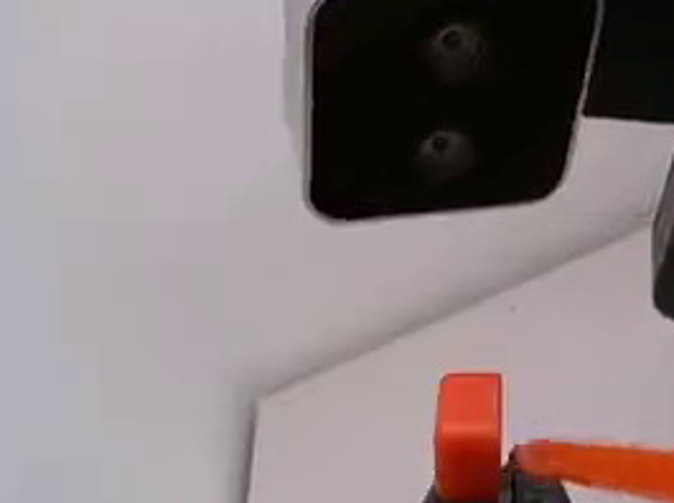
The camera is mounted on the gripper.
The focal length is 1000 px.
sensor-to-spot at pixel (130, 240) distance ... 100 cm
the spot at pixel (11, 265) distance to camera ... 79 cm
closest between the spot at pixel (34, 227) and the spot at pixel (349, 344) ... The spot at pixel (34, 227)
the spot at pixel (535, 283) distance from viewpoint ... 100 cm
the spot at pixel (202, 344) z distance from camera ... 104 cm
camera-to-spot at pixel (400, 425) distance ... 92 cm
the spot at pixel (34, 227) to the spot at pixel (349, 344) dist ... 35 cm
